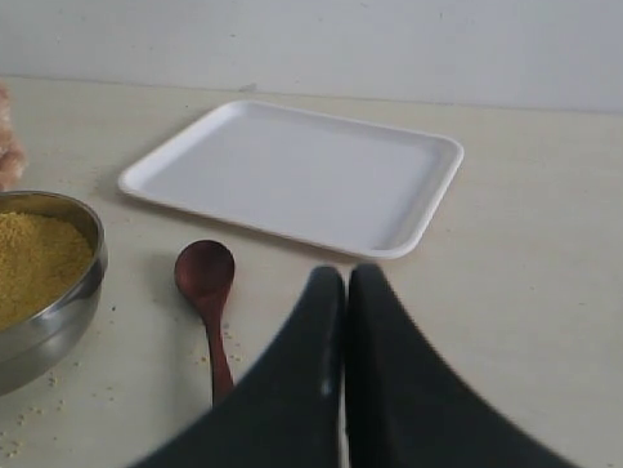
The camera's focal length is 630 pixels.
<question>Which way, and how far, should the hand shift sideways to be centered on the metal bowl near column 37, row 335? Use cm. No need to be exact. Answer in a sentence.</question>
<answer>In the left-right direction, the metal bowl near column 37, row 335 is displaced from the claw by 15 centimeters left.</answer>
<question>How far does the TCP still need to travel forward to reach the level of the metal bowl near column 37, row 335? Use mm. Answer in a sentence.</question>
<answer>The approach depth from the fingertips to the metal bowl near column 37, row 335 is about 166 millimeters.</answer>
